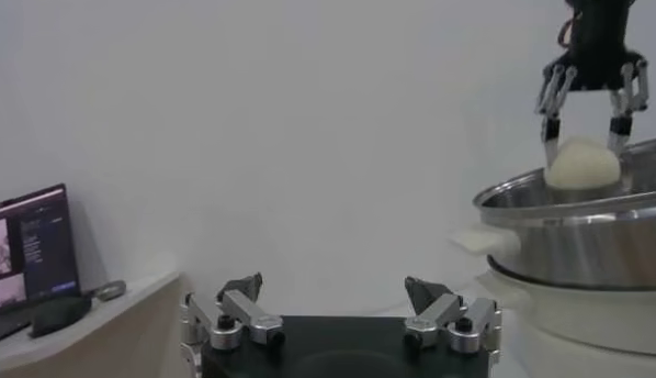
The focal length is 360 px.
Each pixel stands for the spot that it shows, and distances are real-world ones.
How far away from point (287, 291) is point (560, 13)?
0.757 metres

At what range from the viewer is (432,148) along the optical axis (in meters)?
0.716

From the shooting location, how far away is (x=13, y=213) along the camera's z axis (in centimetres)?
75.1

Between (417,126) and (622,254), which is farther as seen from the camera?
(417,126)

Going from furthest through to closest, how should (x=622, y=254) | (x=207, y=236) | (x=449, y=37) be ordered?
(x=207, y=236) > (x=449, y=37) > (x=622, y=254)

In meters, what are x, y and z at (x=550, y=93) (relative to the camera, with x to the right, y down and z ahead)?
(0.248, -0.106, 0.405)

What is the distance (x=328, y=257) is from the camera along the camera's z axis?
2.453 ft

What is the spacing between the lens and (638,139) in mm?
681

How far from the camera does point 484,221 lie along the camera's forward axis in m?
0.403

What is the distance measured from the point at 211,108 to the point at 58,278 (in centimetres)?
47.5

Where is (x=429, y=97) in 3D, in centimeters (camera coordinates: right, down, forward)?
(19.8, -17.8, 70.9)

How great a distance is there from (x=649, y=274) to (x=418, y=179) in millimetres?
462

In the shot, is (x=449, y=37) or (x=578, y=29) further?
(x=449, y=37)

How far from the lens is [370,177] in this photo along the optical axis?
72.8 centimetres

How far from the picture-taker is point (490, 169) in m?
0.712

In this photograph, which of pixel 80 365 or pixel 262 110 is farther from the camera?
pixel 80 365

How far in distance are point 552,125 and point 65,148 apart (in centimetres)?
89.2

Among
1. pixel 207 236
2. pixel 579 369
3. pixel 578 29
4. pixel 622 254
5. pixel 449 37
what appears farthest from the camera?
pixel 207 236

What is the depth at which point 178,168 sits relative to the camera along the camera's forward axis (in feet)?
2.457

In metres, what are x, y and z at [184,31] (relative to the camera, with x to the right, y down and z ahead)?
(-0.290, -0.318, 0.725)

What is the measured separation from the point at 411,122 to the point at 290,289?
42.3cm

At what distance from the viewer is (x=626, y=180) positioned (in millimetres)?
467

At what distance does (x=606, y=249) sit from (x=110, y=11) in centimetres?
90.2
